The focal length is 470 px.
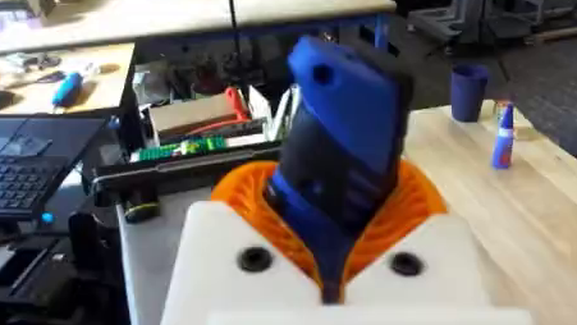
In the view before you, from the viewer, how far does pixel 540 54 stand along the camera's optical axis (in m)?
3.527

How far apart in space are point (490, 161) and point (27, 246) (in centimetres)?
69.9

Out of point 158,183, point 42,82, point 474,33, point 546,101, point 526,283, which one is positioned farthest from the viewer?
point 474,33

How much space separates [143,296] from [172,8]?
7.545 feet

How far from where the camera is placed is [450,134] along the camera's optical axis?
886 mm

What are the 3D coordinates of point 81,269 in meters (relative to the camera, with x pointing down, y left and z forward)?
(0.073, 0.141, 0.335)

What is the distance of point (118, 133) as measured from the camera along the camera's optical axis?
74.69 inches

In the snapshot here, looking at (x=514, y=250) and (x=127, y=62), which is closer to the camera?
(x=514, y=250)

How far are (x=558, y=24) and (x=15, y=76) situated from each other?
414.7cm

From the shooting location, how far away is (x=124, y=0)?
100.77 inches

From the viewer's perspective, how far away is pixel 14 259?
377mm

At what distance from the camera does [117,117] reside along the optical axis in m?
1.381

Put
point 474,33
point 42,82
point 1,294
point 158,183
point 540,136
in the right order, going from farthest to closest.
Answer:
point 474,33, point 42,82, point 540,136, point 1,294, point 158,183

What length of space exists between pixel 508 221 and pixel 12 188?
0.787 meters

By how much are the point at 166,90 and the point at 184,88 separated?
0.346 ft

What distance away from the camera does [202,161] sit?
28.4 cm

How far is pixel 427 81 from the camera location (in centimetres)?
323.6

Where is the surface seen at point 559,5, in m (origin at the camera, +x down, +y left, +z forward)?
(-1.436, -2.486, 4.048)

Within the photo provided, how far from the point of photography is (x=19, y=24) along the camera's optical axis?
2176 millimetres

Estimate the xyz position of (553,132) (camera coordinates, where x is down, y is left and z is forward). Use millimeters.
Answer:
(-166, -1478, 2513)

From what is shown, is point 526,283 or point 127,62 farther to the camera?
point 127,62

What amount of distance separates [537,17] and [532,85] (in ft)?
3.753

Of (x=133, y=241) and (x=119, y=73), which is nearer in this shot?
(x=133, y=241)
